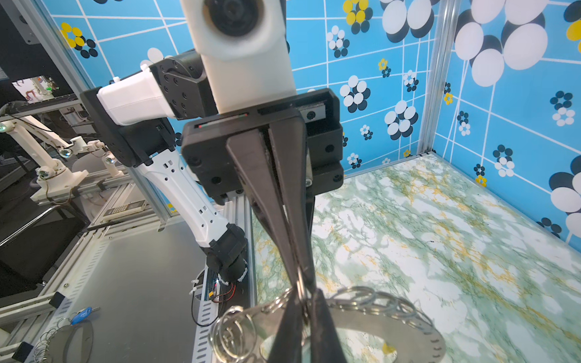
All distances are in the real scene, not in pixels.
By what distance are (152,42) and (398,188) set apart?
799 millimetres

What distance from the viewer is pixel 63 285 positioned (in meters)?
0.687

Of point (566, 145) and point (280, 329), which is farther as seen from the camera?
point (566, 145)

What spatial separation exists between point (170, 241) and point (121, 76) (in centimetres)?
45.6

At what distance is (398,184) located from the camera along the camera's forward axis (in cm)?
73.6

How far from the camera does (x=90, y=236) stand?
0.836m

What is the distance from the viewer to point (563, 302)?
40.1 cm

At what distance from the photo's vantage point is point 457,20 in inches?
24.93

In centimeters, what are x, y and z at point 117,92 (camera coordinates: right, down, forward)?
(-24.4, -12.0, 33.0)

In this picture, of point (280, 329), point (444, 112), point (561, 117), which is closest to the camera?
point (280, 329)

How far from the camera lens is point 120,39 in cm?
56.3

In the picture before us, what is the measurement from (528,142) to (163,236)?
1.071 metres

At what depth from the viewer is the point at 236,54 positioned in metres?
0.101

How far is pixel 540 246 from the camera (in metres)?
0.485

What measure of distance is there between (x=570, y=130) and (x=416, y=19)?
18.49 inches

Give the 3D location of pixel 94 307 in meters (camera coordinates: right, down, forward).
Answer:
(-0.488, 0.294, 0.609)

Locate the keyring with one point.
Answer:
(416,341)
